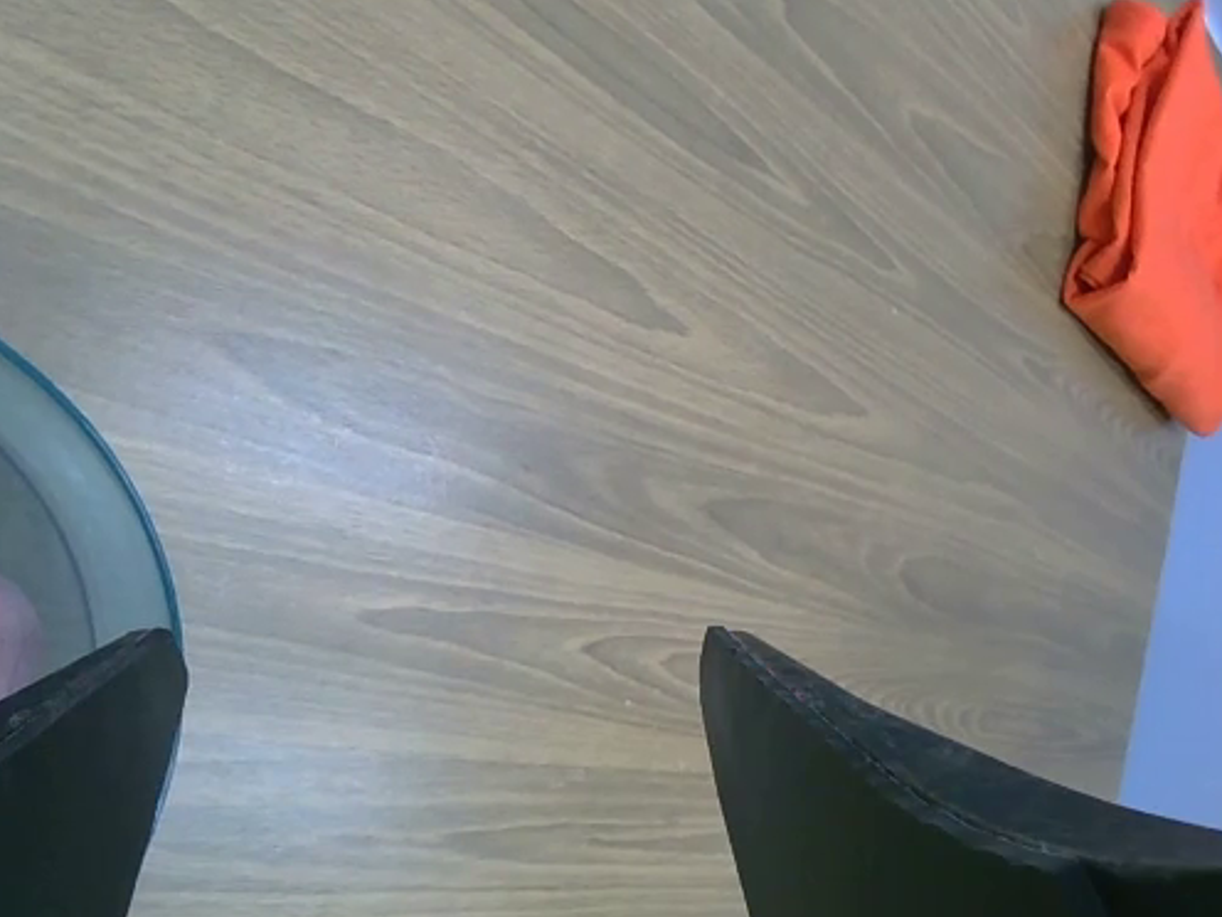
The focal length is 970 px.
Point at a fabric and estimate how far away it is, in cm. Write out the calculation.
Pixel: (1164, 272)
Opposite edges: (1148, 391), (1200, 0)
Span in pixels = √((1200 - 1148)² + (391 - 0)²) = 394 px
Real span ≈ 22.9 cm
Depth = focal length · real span / span in pixels = 970 · 22.9 / 394 = 56.4 cm
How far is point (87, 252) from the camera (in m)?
0.243
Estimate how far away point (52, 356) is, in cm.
24.1
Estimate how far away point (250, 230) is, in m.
0.268
